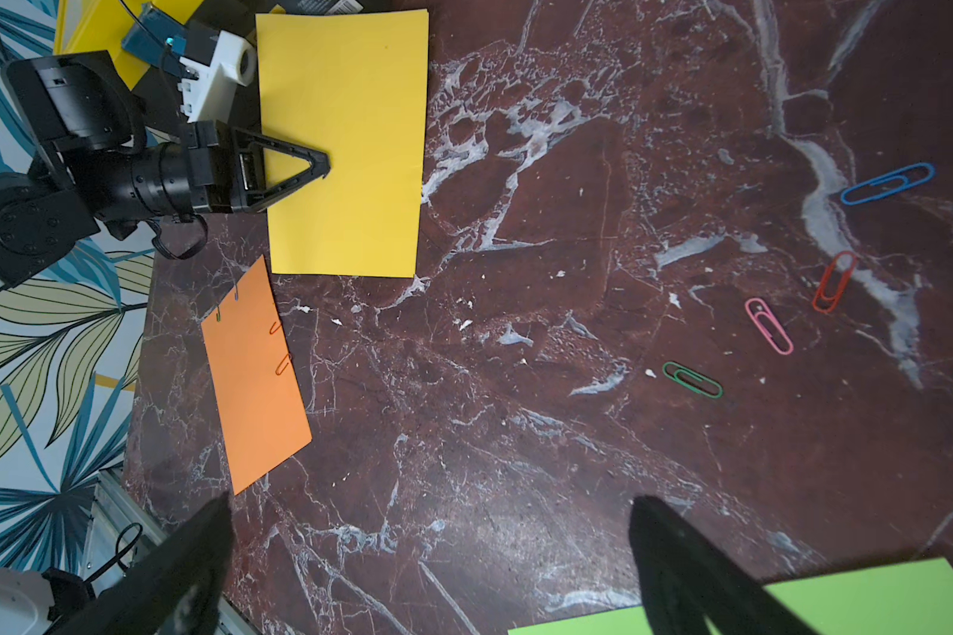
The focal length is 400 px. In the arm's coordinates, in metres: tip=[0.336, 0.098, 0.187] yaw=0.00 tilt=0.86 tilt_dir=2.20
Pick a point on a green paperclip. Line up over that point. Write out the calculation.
Green paperclip: pixel (680, 370)
Spot straight below the gripper: (601, 434)
Gap right in the picture ≈ 0.044 m
Gap up in the picture ≈ 0.035 m
Picture right, in the arm's axes = (cos(yaw), sin(yaw)) = (cos(0.00), sin(0.00)) = (1.000, 0.000)
Picture up, in the arm's axes = (-sin(yaw), cos(yaw)) = (0.000, 1.000)
Move = gap right × picture right + gap up × picture up = 0.044 × (1.000, 0.000) + 0.035 × (0.000, 1.000) = (0.044, 0.035) m
Target = tip + move = (0.336, 0.098) + (0.044, 0.035) = (0.380, 0.133) m
Distance to move = √(0.044² + 0.035²) = 0.056 m
Lined up before the move (within 0.02 m)? 0.056 ≥ 0.02, so no
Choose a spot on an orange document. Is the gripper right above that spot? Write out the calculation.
Orange document: pixel (266, 427)
Spot straight below the gripper: (601, 434)
Gap right in the picture ≈ -0.342 m
Gap up in the picture ≈ -0.020 m
Picture right, in the arm's axes = (cos(yaw), sin(yaw)) = (cos(0.00), sin(0.00)) = (1.000, 0.000)
Picture up, in the arm's axes = (-sin(yaw), cos(yaw)) = (0.000, 1.000)
Move = gap right × picture right + gap up × picture up = -0.342 × (1.000, 0.000) + (-0.020) × (0.000, 1.000) = (-0.342, -0.020) m
Target = tip + move = (0.336, 0.098) + (-0.342, -0.020) = (-0.006, 0.078) m
Distance to move = √((-0.342)² + (-0.020)²) = 0.343 m
Lined up (within 0.02 m)? 0.343 ≥ 0.02, so no
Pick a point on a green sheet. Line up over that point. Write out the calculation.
Green sheet: pixel (908, 609)
Spot straight below the gripper: (601, 434)
Gap right in the picture ≈ 0.114 m
Gap up in the picture ≈ -0.054 m
Picture right, in the arm's axes = (cos(yaw), sin(yaw)) = (cos(0.00), sin(0.00)) = (1.000, 0.000)
Picture up, in the arm's axes = (-sin(yaw), cos(yaw)) = (0.000, 1.000)
Move = gap right × picture right + gap up × picture up = 0.114 × (1.000, 0.000) + (-0.054) × (0.000, 1.000) = (0.114, -0.054) m
Target = tip + move = (0.336, 0.098) + (0.114, -0.054) = (0.450, 0.044) m
Distance to move = √(0.114² + (-0.054)²) = 0.126 m
Lined up before the move (within 0.02 m)? 0.126 ≥ 0.02, so no
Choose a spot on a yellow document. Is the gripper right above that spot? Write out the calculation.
Yellow document: pixel (345, 65)
Spot straight below the gripper: (601, 434)
Gap right in the picture ≈ -0.180 m
Gap up in the picture ≈ 0.280 m
Picture right, in the arm's axes = (cos(yaw), sin(yaw)) = (cos(0.00), sin(0.00)) = (1.000, 0.000)
Picture up, in the arm's axes = (-sin(yaw), cos(yaw)) = (0.000, 1.000)
Move = gap right × picture right + gap up × picture up = -0.180 × (1.000, 0.000) + 0.280 × (0.000, 1.000) = (-0.180, 0.280) m
Target = tip + move = (0.336, 0.098) + (-0.180, 0.280) = (0.156, 0.378) m
Distance to move = √((-0.180)² + 0.280²) = 0.333 m
Lined up (within 0.02 m)? 0.333 ≥ 0.02, so no
